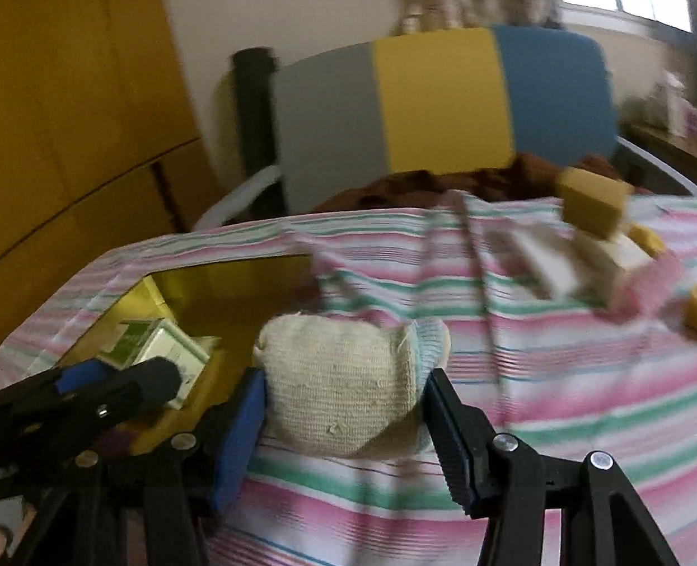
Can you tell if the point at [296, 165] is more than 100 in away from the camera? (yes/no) no
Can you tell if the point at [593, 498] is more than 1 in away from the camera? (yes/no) yes
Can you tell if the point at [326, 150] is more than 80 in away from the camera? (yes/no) no
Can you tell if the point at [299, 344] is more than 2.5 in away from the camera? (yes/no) yes
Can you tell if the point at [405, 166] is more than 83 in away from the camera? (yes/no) no
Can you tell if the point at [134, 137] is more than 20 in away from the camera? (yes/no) yes
